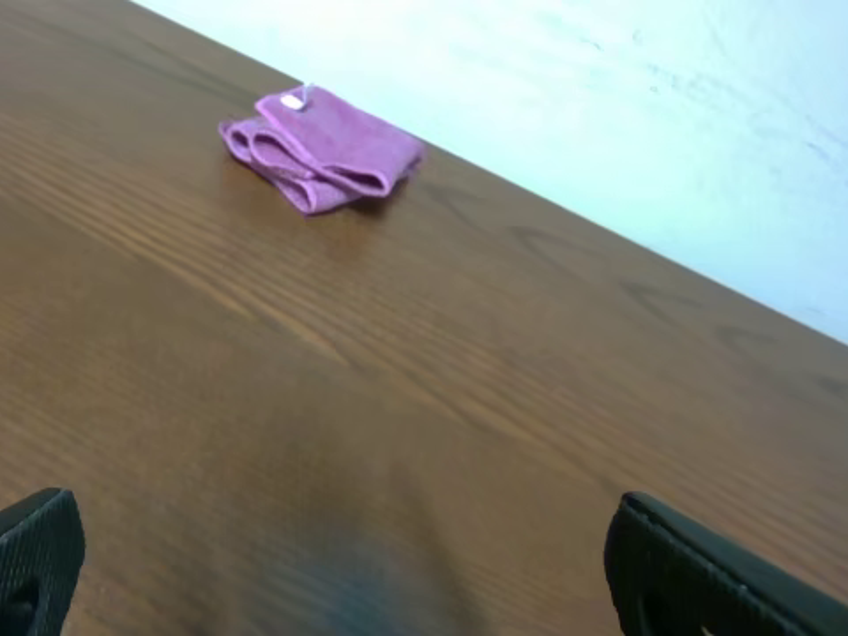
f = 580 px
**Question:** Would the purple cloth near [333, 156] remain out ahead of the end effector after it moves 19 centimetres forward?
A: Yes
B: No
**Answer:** A: Yes

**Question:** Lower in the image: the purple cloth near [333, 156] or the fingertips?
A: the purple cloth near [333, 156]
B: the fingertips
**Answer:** B: the fingertips

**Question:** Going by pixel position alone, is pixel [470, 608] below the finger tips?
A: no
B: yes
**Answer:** B: yes

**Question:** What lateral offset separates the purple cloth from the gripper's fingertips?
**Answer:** 0.5 centimetres to the left

